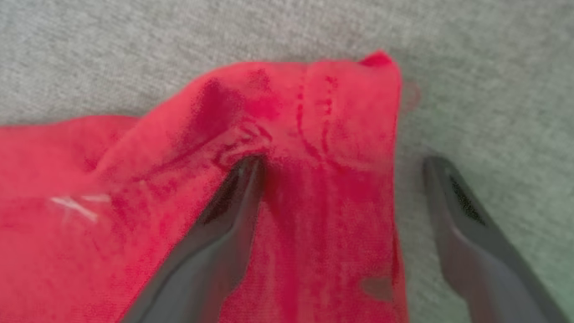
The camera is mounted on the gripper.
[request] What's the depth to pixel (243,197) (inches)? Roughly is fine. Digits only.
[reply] 3
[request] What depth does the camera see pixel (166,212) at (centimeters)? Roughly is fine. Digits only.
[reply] 10
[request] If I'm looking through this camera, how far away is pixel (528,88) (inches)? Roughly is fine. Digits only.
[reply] 3
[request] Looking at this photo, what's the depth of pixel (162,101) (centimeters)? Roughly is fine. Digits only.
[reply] 10
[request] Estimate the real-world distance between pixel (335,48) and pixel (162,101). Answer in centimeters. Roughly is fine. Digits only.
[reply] 4
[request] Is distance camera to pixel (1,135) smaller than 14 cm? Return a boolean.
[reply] true
